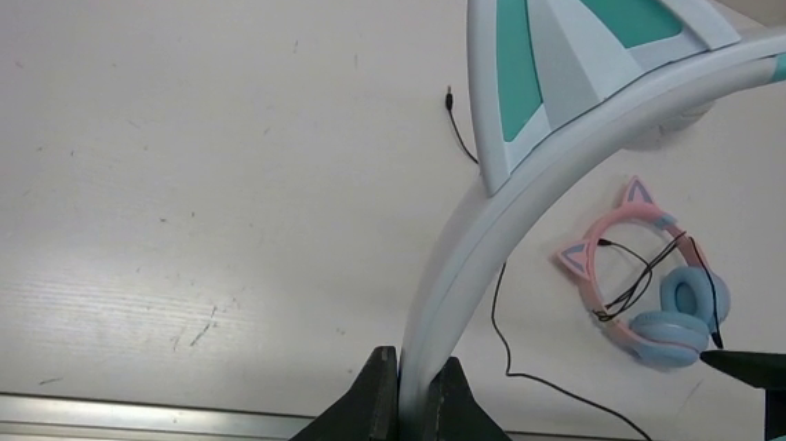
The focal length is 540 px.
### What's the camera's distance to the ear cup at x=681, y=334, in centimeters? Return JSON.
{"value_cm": 62.2}

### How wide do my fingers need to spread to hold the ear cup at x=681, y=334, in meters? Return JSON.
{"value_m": 0.073}

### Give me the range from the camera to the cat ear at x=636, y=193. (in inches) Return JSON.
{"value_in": 26.9}

